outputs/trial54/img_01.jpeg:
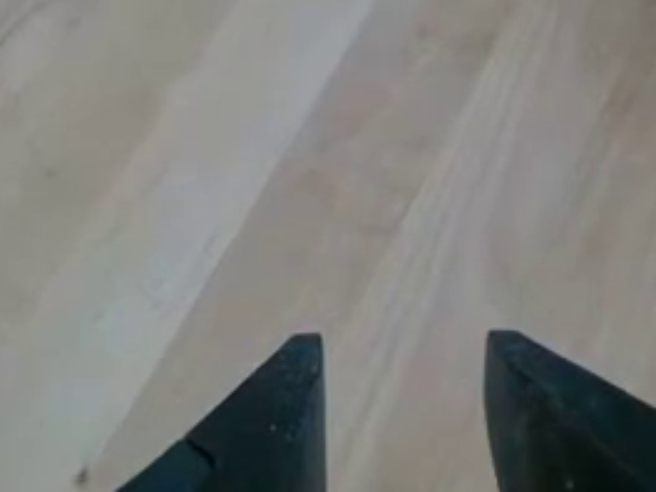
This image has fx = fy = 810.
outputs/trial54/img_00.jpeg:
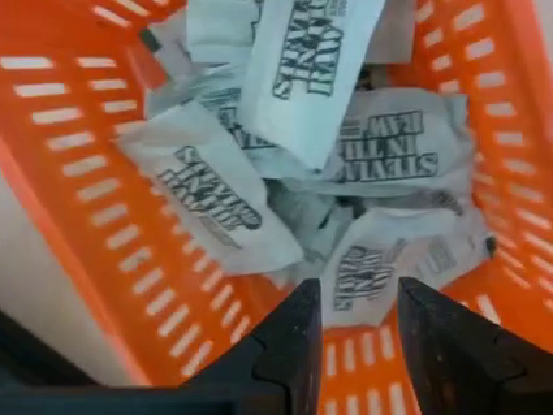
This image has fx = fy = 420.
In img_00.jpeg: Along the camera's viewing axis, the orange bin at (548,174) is 87 millimetres out.
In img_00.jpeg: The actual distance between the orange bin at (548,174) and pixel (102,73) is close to 125 millimetres.
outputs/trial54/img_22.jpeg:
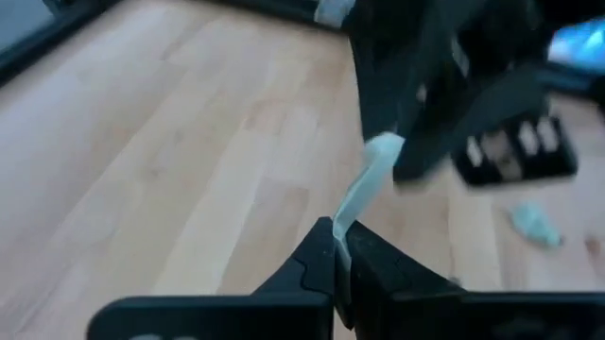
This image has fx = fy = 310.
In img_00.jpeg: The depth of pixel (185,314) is 131 millimetres.
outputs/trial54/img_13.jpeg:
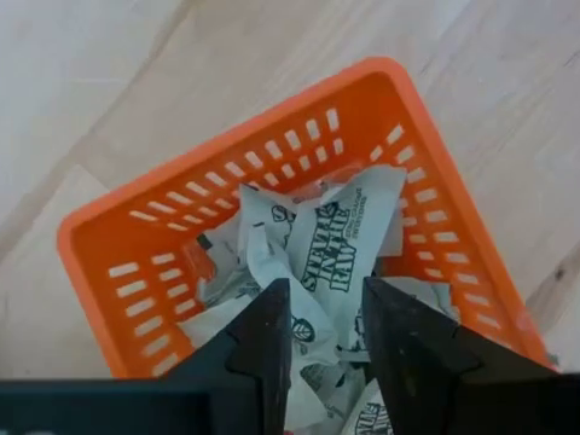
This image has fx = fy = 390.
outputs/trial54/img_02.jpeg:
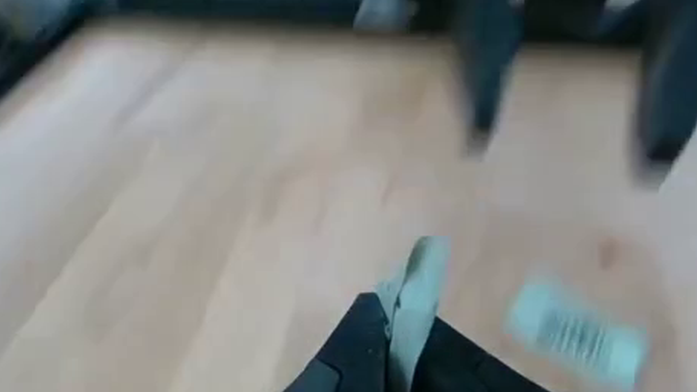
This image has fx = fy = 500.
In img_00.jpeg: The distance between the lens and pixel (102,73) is 132 millimetres.
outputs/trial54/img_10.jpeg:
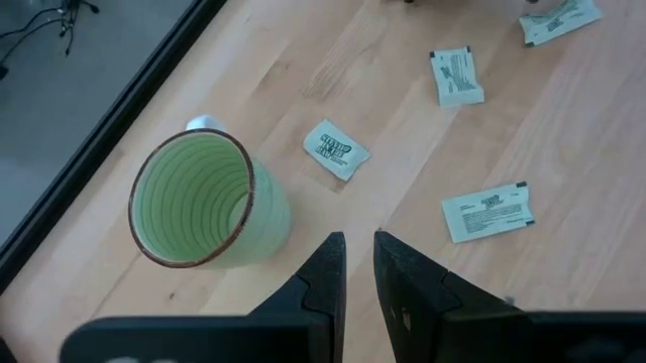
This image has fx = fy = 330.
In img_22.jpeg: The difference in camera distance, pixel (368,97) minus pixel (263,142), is -216 millimetres.
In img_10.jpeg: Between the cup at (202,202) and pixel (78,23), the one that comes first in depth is the cup at (202,202).
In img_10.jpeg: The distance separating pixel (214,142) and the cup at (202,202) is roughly 67 millimetres.
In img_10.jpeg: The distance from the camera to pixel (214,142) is 214 millimetres.
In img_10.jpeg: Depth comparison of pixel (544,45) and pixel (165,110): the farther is pixel (165,110).
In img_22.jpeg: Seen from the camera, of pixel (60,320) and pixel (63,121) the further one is pixel (63,121).
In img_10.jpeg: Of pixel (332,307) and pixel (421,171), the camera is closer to pixel (332,307).
